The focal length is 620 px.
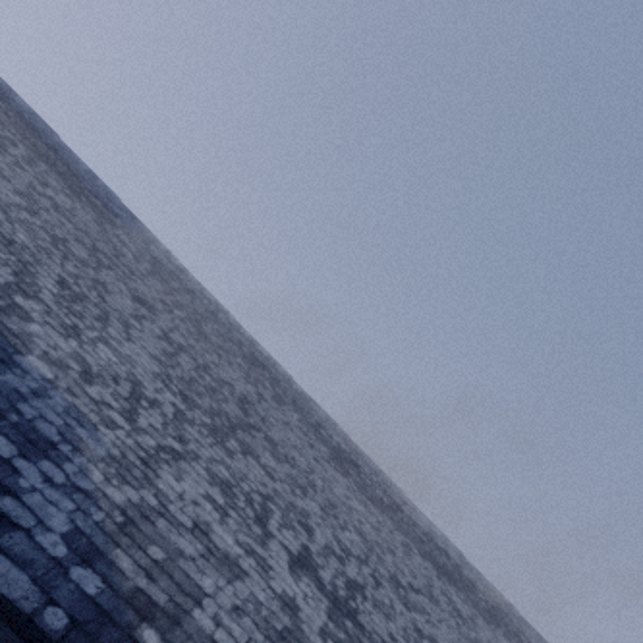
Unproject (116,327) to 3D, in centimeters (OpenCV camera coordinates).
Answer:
(-328, 20, 1105)

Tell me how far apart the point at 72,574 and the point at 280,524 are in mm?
3811

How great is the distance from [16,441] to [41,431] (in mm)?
398

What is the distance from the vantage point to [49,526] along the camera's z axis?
6.86m

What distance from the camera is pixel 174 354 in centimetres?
1180

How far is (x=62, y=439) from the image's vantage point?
8.04 m

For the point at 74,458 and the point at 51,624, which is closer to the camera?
the point at 51,624

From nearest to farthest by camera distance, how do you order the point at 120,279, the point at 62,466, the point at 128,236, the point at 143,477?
the point at 62,466, the point at 143,477, the point at 120,279, the point at 128,236

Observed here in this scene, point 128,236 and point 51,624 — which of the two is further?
point 128,236

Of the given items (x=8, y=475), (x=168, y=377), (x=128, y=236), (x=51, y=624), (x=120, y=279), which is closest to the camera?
(x=51, y=624)

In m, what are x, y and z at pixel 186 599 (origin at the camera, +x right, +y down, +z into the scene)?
(-1.56, 3.29, 7.20)

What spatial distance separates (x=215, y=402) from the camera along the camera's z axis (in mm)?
11454

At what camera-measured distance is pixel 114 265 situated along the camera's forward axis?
12922mm

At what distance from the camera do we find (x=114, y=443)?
28.3 feet

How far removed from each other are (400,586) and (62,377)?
22.1 feet

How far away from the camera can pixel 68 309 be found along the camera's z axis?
10421 mm

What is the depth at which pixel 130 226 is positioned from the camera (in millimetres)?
15066

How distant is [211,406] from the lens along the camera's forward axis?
442 inches

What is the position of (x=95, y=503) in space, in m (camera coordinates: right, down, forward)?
(-2.59, 2.18, 7.54)

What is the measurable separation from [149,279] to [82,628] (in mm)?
8517

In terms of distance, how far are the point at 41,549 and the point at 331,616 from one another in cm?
418

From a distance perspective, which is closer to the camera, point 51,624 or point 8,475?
point 51,624

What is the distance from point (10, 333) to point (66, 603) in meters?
4.10
